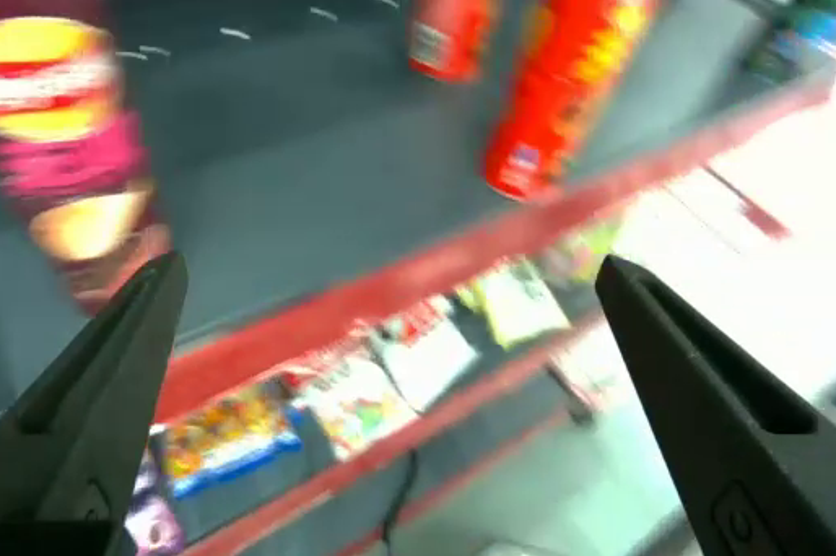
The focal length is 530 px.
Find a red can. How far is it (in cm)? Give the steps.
Position in the image: (451, 25)
Endpoints: (412, 38), (487, 38)
Size in pixels = 487 - 412 = 75 px
Physical size ≈ 6.8 cm
Distance from the camera = focal length · physical size / size in pixels = 530 · 6.8 / 75 = 48.1 cm
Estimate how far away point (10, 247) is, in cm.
34.3
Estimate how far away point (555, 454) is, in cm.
133.4
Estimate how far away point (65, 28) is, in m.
0.19
